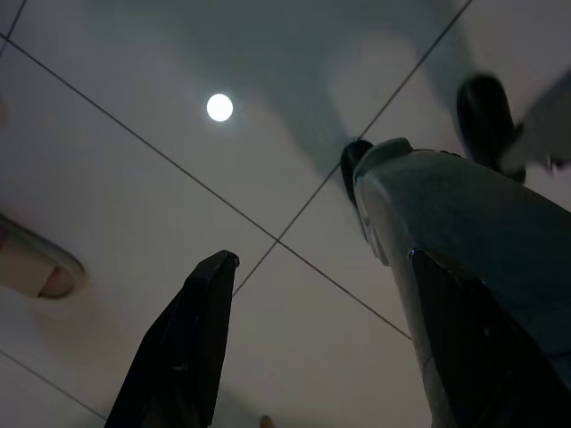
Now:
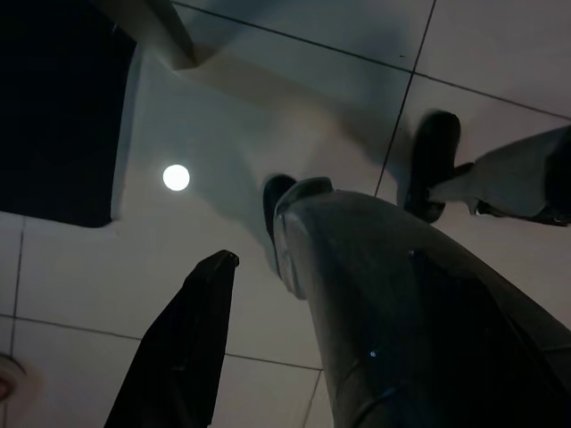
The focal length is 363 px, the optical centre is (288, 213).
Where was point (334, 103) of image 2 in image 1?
out of view
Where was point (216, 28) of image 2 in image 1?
out of view
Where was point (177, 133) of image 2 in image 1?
out of view
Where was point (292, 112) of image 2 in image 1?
out of view
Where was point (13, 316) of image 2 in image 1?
out of view
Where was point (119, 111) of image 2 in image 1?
out of view
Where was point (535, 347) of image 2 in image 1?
on the gripper
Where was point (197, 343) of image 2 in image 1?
on the gripper
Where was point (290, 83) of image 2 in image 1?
out of view
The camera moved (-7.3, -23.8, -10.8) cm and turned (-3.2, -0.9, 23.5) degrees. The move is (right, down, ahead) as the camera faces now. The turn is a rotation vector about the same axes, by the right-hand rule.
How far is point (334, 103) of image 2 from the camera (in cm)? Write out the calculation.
Same point in image 1: out of view, so can't triangulate
Depth ≈ 58.3 cm
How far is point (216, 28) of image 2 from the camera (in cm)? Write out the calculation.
Same point in image 1: out of view, so can't triangulate
Depth ≈ 53.7 cm
